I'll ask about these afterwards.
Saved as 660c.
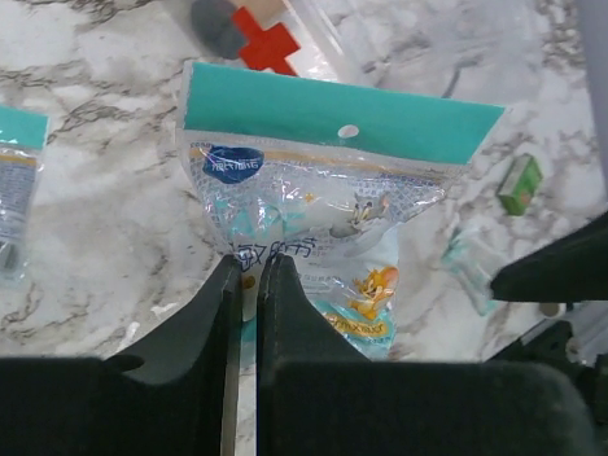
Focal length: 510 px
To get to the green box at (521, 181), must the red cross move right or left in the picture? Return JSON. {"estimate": "right"}
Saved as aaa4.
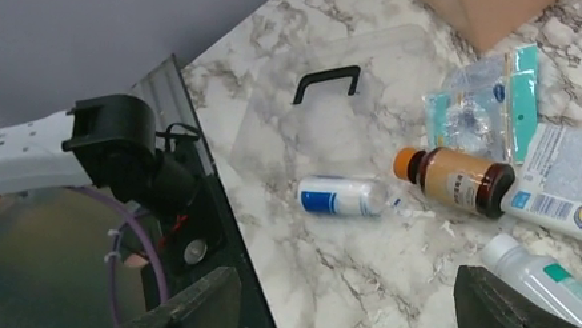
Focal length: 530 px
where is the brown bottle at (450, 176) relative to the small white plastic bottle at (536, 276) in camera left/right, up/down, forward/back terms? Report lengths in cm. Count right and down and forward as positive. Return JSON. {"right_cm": -4.6, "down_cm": -6.9, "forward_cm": 6.6}
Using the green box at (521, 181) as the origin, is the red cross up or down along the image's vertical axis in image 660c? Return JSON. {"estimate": "up"}
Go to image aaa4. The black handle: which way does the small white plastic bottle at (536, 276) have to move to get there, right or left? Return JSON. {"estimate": "left"}
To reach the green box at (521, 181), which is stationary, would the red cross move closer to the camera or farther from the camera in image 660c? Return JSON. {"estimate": "farther"}
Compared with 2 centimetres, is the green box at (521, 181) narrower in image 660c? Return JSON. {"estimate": false}
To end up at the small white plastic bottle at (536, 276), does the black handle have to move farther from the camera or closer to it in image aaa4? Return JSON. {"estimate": "closer"}
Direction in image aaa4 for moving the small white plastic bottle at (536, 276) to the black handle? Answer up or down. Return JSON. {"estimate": "up"}
